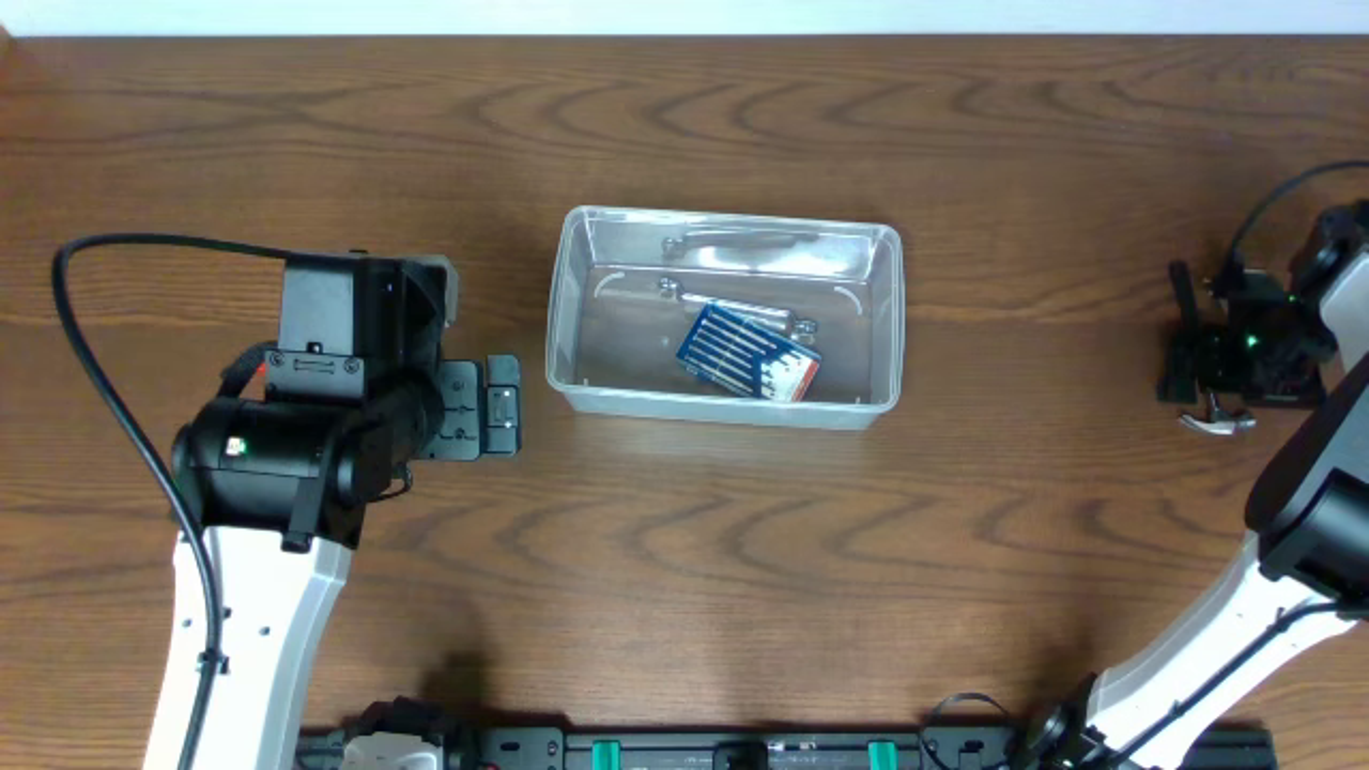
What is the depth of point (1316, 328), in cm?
74.6
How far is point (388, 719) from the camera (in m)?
0.698
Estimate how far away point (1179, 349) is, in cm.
87.5
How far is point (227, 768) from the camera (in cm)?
39.8
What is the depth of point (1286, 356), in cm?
78.1
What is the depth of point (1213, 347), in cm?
85.3
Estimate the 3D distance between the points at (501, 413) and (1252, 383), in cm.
63.8
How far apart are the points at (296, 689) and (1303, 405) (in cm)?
83.2
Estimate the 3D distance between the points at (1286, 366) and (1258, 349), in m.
0.025
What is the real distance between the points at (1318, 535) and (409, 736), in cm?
57.5
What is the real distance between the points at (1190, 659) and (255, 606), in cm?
54.0
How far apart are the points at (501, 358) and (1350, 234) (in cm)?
60.4
